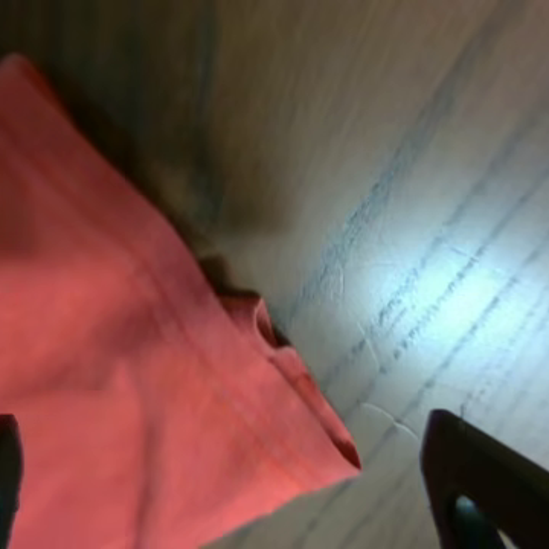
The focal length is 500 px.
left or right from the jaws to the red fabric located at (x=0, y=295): Left.
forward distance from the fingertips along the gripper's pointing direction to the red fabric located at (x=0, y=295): 2.2 inches.
